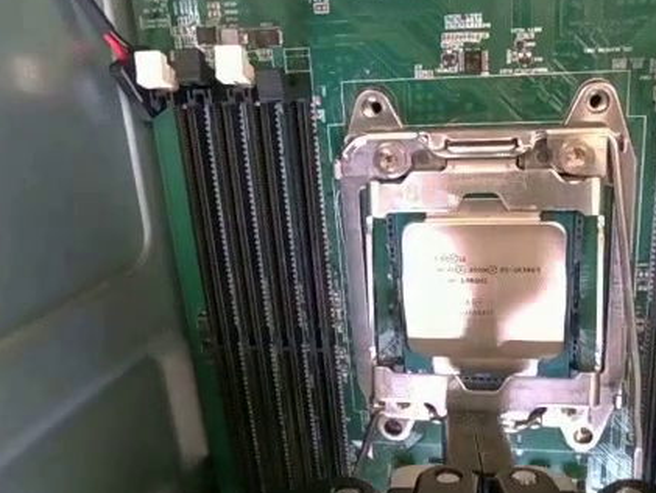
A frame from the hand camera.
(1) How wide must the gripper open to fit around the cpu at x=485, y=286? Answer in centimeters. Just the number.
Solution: 4.3
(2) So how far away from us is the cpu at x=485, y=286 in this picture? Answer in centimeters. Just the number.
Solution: 16.0
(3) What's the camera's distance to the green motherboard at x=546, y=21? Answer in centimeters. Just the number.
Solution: 14.5
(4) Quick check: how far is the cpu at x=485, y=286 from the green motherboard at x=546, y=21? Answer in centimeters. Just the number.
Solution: 6.6
